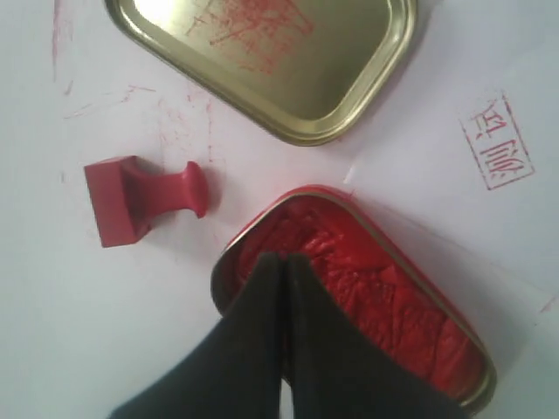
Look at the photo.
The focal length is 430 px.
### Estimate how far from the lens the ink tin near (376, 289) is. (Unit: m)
0.201

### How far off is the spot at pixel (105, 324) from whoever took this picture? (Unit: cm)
24.7

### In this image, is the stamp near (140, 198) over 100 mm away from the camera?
Yes.

